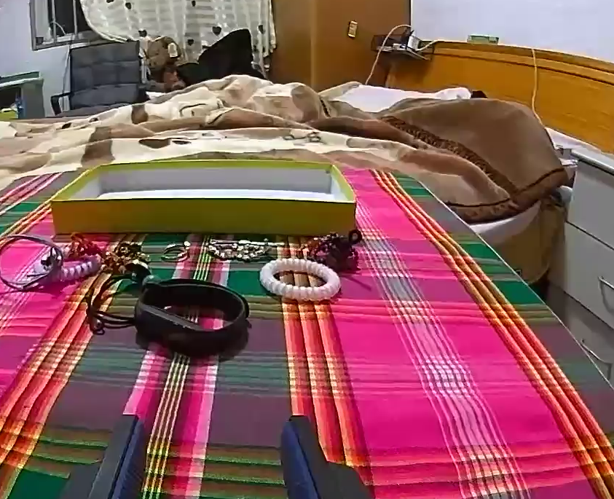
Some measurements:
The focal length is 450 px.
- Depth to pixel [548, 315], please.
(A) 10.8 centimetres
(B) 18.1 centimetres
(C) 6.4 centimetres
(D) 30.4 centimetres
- (D)
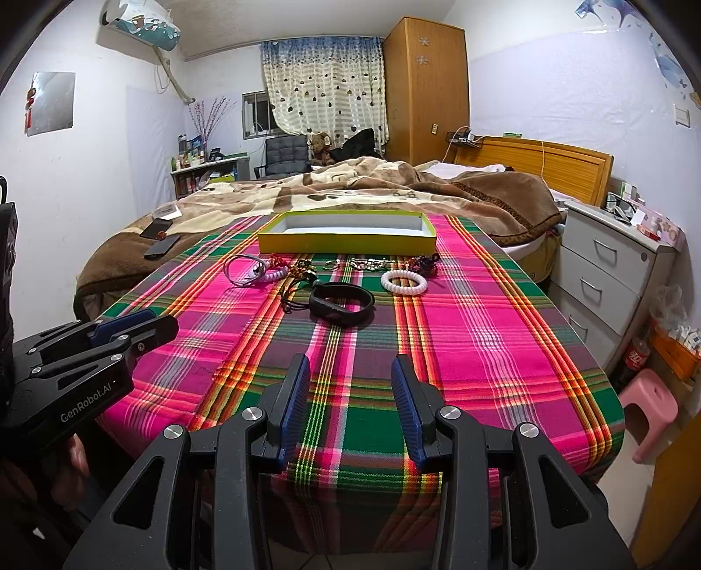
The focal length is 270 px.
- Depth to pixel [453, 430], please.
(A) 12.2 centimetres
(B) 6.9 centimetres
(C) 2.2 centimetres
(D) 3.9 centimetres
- (B)
